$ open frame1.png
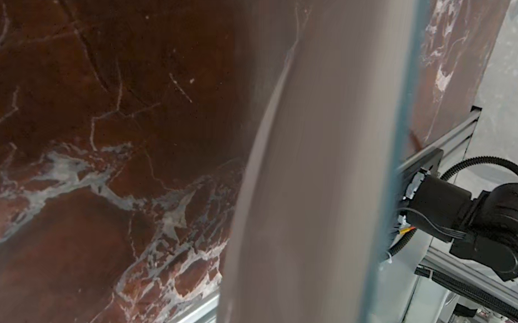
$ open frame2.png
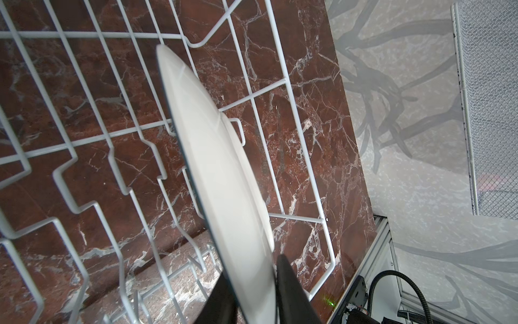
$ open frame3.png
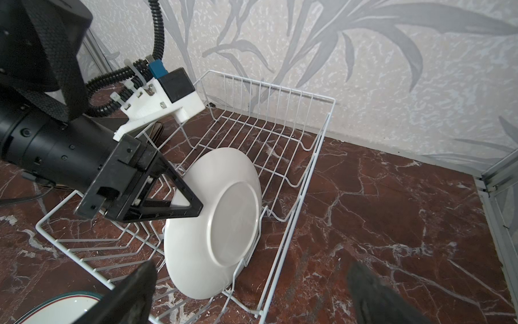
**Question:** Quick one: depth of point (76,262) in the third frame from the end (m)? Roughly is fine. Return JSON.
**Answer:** {"estimate_m": 0.15}

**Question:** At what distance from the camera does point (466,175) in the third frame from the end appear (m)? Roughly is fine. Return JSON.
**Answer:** {"estimate_m": 0.75}

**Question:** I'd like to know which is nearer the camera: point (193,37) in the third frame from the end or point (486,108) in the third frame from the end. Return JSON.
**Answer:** {"estimate": "point (193,37) in the third frame from the end"}

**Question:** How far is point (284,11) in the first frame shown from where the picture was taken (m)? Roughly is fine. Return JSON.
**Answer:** {"estimate_m": 0.18}

